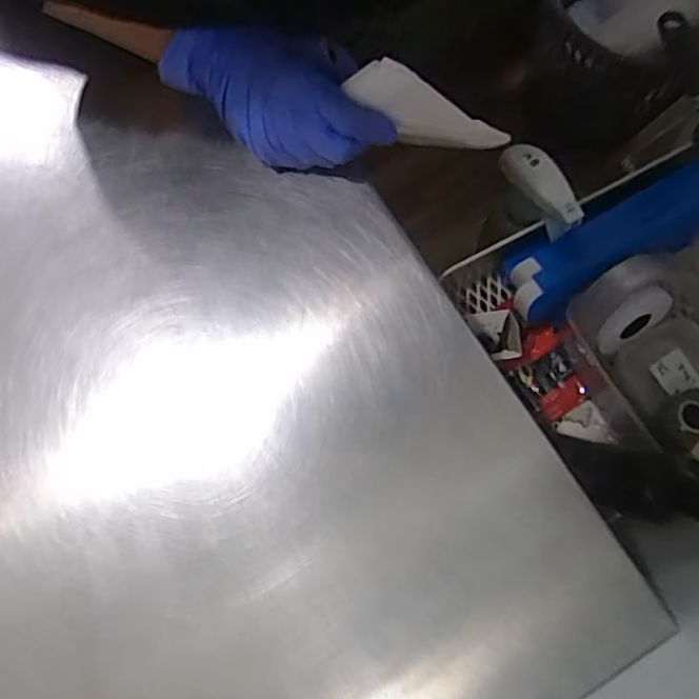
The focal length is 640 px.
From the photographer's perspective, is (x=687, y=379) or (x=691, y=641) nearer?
(x=691, y=641)

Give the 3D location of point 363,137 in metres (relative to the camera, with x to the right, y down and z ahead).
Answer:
(0.008, -0.125, 0.377)

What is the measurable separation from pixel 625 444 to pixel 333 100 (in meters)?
0.33

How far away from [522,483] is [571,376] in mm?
213

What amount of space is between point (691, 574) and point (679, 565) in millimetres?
17

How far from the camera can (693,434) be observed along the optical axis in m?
0.49

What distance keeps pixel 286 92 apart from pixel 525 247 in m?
0.27

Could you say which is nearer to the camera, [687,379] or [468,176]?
[687,379]

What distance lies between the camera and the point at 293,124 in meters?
0.38

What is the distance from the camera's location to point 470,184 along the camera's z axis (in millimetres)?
601

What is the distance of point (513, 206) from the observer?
0.57 metres

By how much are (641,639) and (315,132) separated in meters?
0.34

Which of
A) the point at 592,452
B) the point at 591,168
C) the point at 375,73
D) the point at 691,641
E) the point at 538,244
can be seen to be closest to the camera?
the point at 375,73

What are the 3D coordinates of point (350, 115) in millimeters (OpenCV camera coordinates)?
(0, -133, 365)

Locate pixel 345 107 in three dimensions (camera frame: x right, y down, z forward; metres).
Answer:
(-0.002, -0.137, 0.363)

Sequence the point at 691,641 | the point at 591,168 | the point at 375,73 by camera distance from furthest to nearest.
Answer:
the point at 591,168, the point at 691,641, the point at 375,73

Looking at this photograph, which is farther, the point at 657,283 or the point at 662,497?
the point at 657,283

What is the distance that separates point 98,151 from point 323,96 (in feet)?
0.53

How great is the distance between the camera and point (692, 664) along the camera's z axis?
0.40 m

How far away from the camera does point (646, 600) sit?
37.0 cm

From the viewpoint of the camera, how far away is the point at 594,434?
570mm

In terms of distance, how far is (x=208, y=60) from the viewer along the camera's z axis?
14.97 inches

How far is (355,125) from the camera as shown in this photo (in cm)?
37.0
